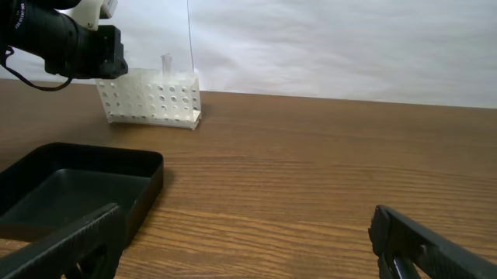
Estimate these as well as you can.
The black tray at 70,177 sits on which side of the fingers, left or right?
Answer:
left
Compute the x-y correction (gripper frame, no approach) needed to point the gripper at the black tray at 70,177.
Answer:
25.5 centimetres left / 14.0 centimetres down
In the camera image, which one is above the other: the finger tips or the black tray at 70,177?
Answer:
the black tray at 70,177
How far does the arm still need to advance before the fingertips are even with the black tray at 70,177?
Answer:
~21.2 centimetres
